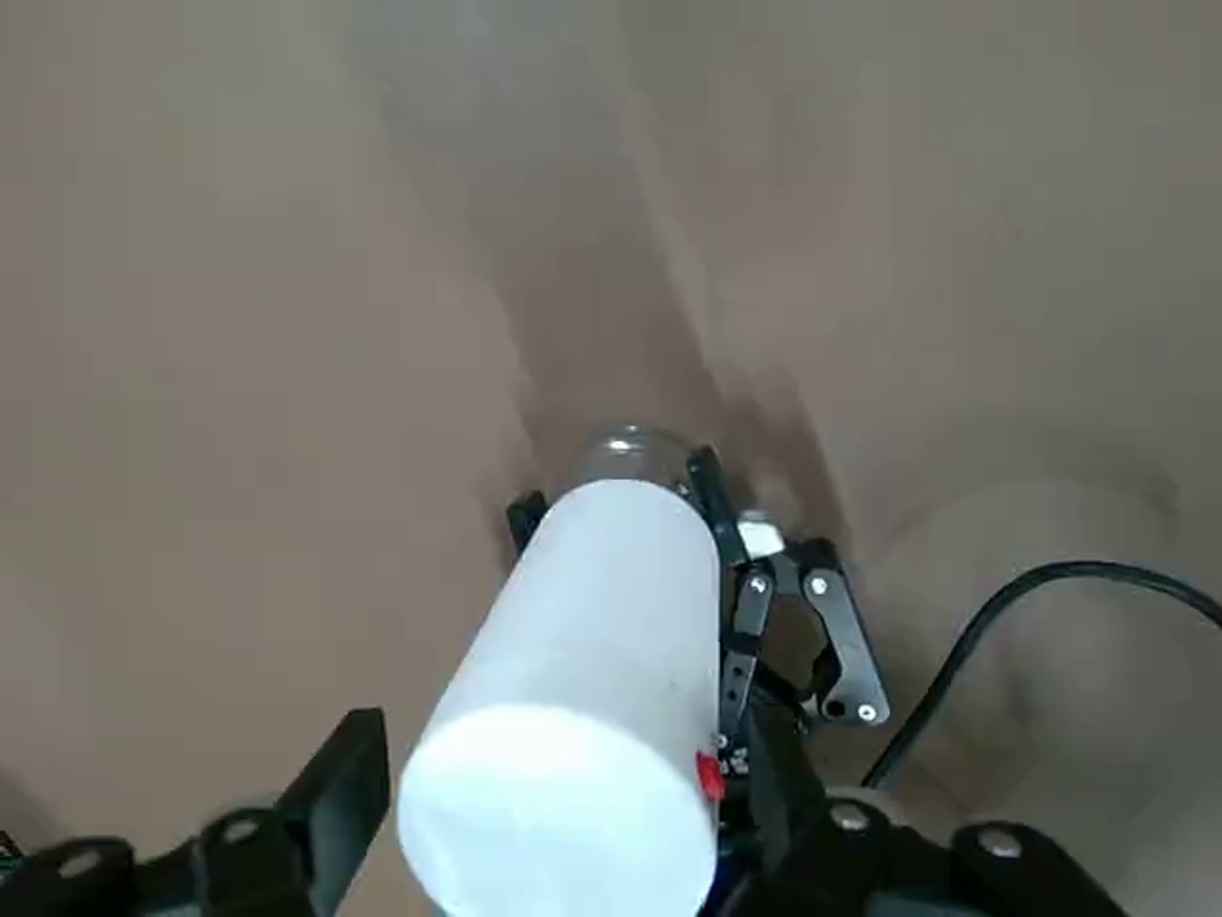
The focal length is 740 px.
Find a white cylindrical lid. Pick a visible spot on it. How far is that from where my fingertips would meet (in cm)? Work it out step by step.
Where the fingertips would meet: at (573, 721), depth ≈ 15.6 cm
White cylindrical lid: at (554, 797), depth ≈ 12.5 cm
Forward = object depth - fingertip depth = 12.5 - 15.6 = -3.1 cm
Right of the fingertips ≈ -0.1 cm
Down from the fingertips ≈ 0.2 cm
Distance = √(forward² + right² + down²) = √((-3.1)² + (-0.1)² + 0.2²) = 3.1 cm
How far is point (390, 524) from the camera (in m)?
0.308
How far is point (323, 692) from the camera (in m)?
0.339
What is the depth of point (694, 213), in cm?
26.0
